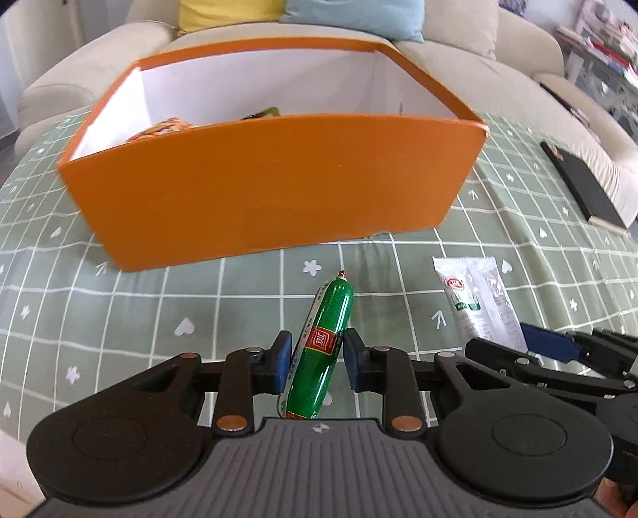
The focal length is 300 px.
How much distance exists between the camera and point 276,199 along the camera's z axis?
0.637ft

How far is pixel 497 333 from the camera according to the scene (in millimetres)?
177

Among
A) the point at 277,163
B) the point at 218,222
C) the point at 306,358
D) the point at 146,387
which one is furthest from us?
the point at 218,222

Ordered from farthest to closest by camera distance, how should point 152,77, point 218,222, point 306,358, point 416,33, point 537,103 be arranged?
point 416,33
point 537,103
point 152,77
point 218,222
point 306,358

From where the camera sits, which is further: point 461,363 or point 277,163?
point 277,163

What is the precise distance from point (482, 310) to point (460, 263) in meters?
0.041

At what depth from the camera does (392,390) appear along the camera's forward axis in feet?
0.244

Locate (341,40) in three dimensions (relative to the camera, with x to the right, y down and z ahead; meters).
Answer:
(0.025, -0.270, 0.280)

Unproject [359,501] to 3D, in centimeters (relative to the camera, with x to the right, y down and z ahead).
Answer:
(0.7, 4.1, 3.9)

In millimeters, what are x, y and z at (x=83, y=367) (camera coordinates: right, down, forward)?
(-186, 79, 168)

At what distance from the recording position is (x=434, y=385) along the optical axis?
90mm

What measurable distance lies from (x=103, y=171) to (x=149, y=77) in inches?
8.46

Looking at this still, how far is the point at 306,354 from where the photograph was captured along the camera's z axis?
0.137m

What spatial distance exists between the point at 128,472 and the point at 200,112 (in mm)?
383

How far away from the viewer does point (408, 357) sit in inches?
3.69

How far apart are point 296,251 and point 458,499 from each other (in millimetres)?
220

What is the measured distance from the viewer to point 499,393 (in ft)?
0.209

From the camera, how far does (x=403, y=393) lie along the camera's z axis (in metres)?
0.072

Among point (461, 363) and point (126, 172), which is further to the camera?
point (126, 172)

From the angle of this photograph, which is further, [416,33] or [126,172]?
[416,33]

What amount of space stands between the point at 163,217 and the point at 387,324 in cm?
17.8

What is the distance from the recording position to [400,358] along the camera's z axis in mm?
94

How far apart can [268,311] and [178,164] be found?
119 mm
